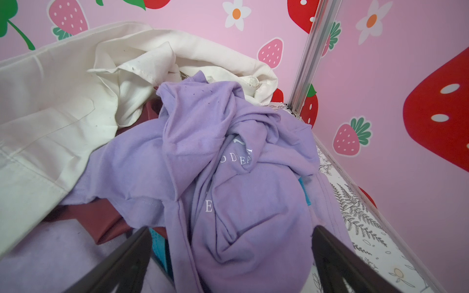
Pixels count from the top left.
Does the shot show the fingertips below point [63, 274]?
no
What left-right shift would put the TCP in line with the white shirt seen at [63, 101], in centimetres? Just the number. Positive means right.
-18.7
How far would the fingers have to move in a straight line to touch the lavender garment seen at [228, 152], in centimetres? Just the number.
8.3
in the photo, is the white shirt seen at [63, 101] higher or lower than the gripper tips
higher
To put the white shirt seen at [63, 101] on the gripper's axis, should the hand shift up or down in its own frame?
up
